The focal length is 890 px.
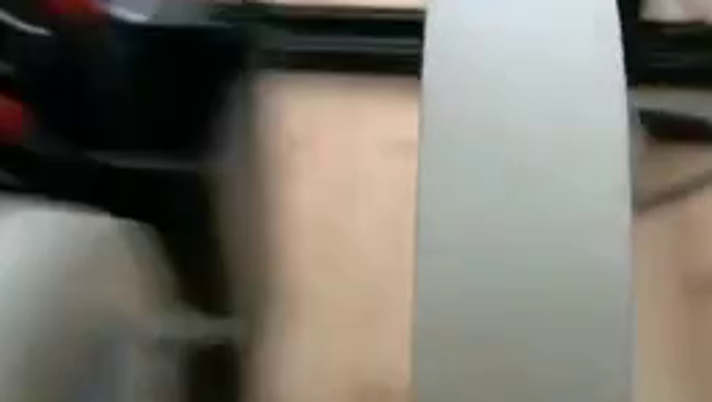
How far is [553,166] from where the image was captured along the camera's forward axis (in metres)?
0.084

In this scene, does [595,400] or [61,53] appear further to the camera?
[61,53]

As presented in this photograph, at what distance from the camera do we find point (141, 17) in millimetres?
351

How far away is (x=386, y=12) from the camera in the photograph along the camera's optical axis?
758 millimetres

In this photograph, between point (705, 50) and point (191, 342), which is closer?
point (191, 342)

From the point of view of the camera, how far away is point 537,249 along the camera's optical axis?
0.081 m

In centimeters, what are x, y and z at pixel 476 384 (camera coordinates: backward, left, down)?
(-7.9, -1.1, 1.6)

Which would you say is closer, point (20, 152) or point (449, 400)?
point (449, 400)

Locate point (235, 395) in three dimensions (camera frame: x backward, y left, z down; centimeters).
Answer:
(-36.4, 4.9, 8.0)

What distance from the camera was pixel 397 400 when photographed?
46.4 centimetres

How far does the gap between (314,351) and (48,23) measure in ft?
0.748

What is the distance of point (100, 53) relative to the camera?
0.333m

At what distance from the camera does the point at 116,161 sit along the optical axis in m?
0.289

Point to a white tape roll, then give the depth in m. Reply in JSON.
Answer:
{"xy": [518, 340], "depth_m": 0.079}

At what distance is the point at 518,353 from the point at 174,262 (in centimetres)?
24.7

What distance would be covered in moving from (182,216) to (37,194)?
0.048 m

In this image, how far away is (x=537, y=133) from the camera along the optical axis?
0.282 feet
